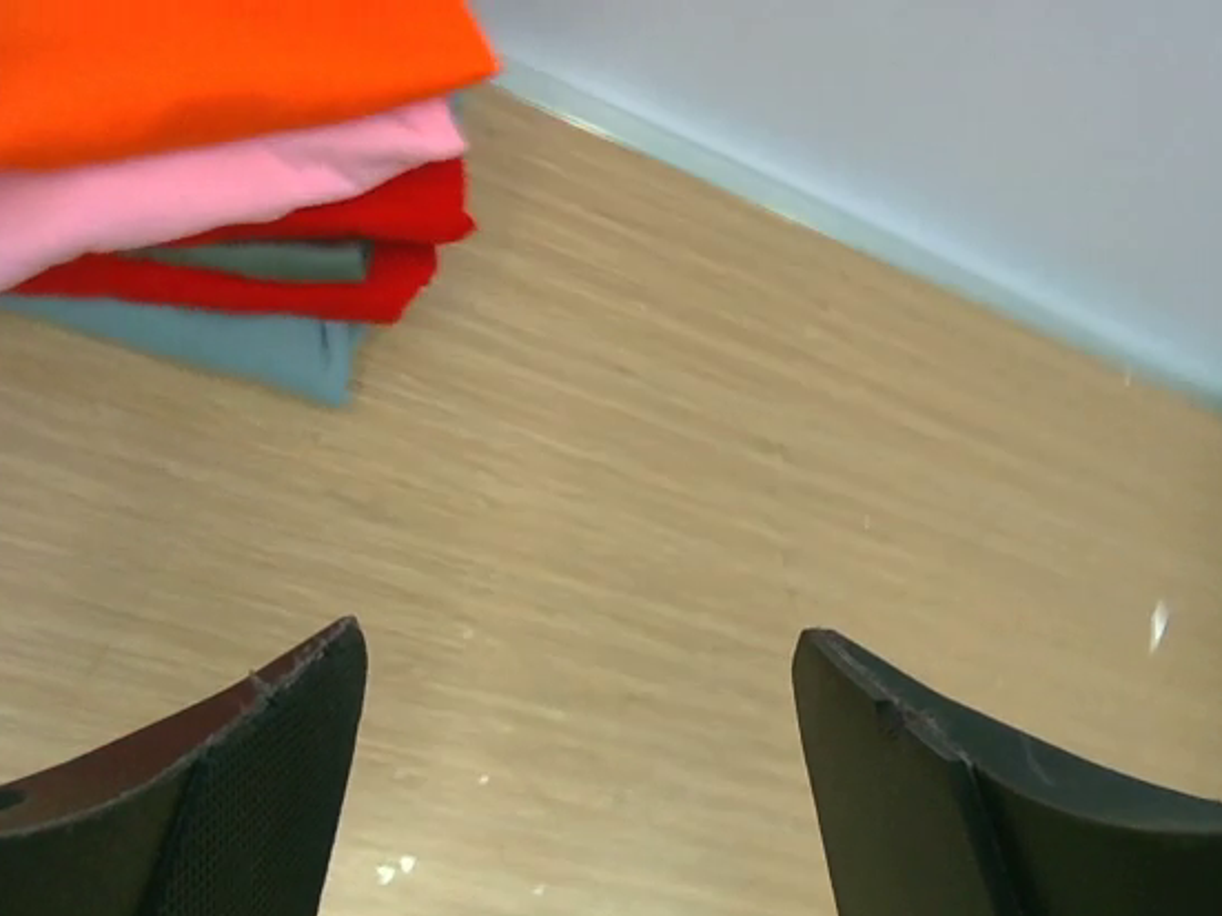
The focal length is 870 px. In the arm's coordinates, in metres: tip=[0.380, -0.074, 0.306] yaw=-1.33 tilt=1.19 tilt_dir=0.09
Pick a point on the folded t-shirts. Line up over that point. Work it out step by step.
Folded t-shirts: at (163, 134)
Going straight down, the gripper lands at: (375, 740)
Offset right in the picture ≈ -0.103 m
Offset up in the picture ≈ 0.196 m
Picture right, in the arm's axes = (cos(yaw), sin(yaw)) = (cos(-1.33), sin(-1.33)) = (0.238, -0.971)
Picture up, in the arm's axes = (-sin(yaw), cos(yaw)) = (0.971, 0.238)
Move = offset right × picture right + offset up × picture up = -0.103 × (0.238, -0.971) + 0.196 × (0.971, 0.238) = (0.166, 0.147) m
New position = tip + move = (0.380, -0.074) + (0.166, 0.147) = (0.546, 0.073) m
Length of the move = √(0.166² + 0.147²) = 0.222 m
Lined up before the move (within 0.02 m)? 0.222 ≥ 0.02, so no
